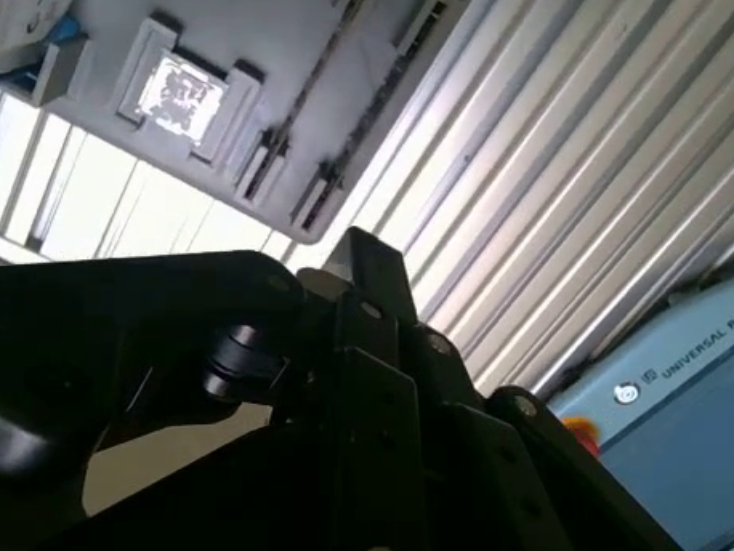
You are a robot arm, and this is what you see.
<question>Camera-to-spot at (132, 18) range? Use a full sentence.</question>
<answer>The distance from the camera to the spot at (132, 18) is 31.6cm.</answer>
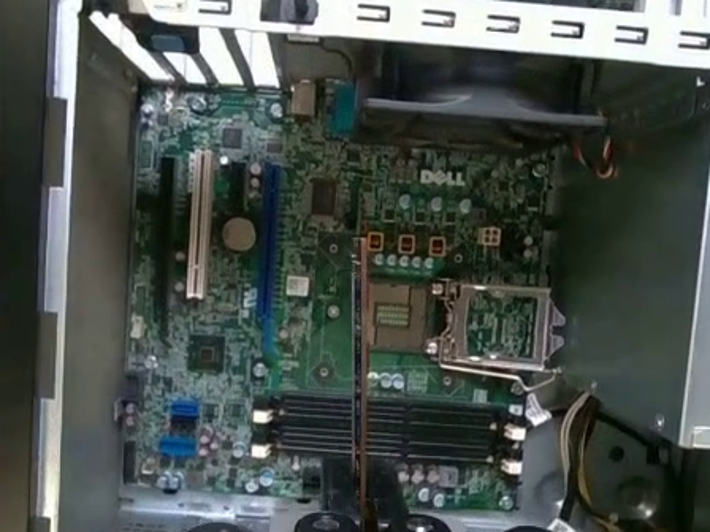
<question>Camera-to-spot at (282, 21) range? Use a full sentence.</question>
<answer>The distance from the camera to the spot at (282, 21) is 21.2cm.</answer>
